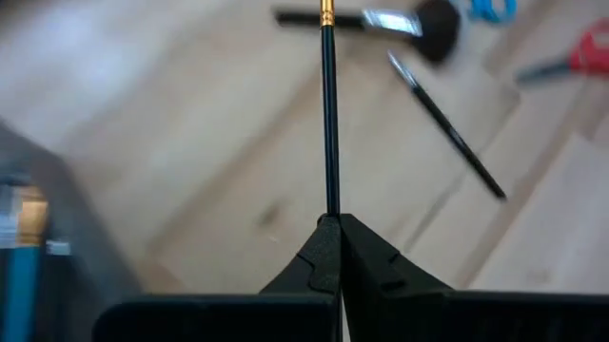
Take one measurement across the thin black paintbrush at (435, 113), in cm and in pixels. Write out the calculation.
Real size: about 13.9 cm
Opposite edges: (388, 52), (503, 199)
Apparent size = sqrt((503 - 388)^2 + (199 - 52)^2) = 187 px
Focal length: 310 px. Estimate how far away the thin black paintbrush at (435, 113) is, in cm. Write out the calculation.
Distance = focal length * real size / apparent size = 310 * 13.9 / 187 = 23.0 cm
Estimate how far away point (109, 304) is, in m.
0.18
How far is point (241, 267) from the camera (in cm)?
19.3
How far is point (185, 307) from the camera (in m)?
0.04
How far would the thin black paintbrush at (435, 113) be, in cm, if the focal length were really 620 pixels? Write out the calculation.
Distance = focal length * real size / apparent size = 620 * 13.9 / 187 = 46.1 cm
